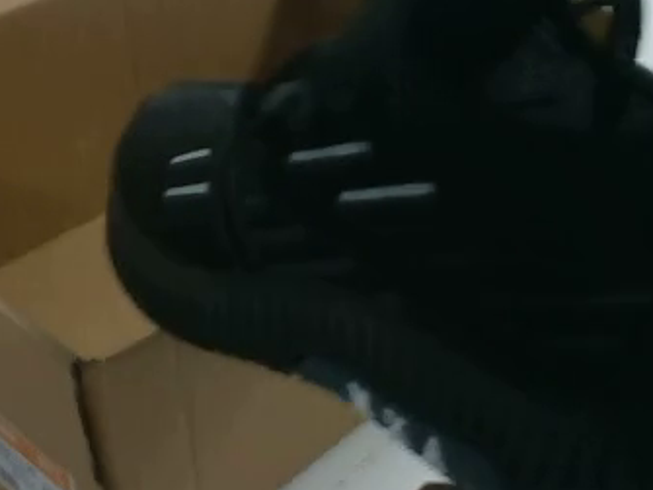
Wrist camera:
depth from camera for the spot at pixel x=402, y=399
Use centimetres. 28.4
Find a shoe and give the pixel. x=566, y=272
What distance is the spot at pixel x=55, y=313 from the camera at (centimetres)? 57.0
